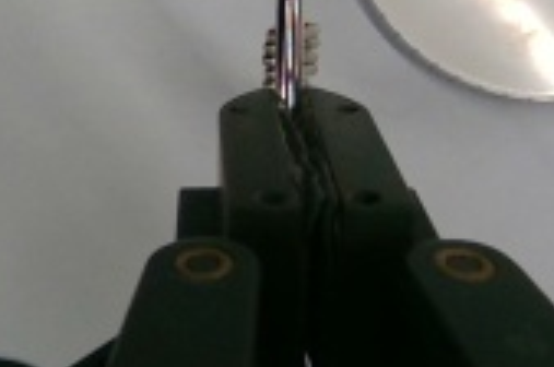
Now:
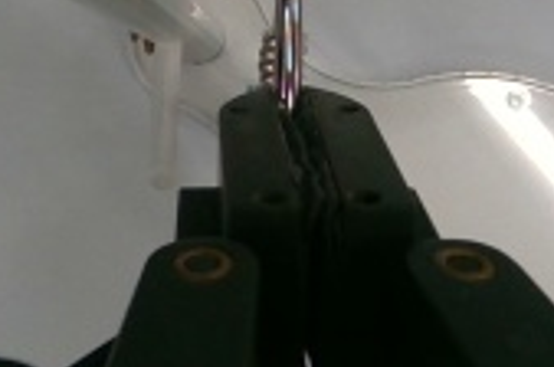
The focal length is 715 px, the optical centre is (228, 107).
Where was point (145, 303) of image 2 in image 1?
on the gripper
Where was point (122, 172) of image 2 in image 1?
out of view
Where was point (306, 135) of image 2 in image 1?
on the gripper
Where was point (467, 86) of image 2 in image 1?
out of view
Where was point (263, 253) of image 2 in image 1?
on the gripper
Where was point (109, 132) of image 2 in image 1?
out of view
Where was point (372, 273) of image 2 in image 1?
on the gripper
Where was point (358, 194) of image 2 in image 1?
on the gripper
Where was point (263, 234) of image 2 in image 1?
on the gripper
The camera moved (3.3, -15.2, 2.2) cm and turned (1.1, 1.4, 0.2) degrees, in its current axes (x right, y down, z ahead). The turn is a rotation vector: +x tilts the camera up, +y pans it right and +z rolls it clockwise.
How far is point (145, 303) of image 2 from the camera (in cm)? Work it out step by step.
Match in image 1: it moves with the camera, so can't triangulate
Depth ≈ 6.6 cm
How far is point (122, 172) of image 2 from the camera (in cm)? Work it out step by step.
Match in image 1: out of view, so can't triangulate
Depth ≈ 30.2 cm
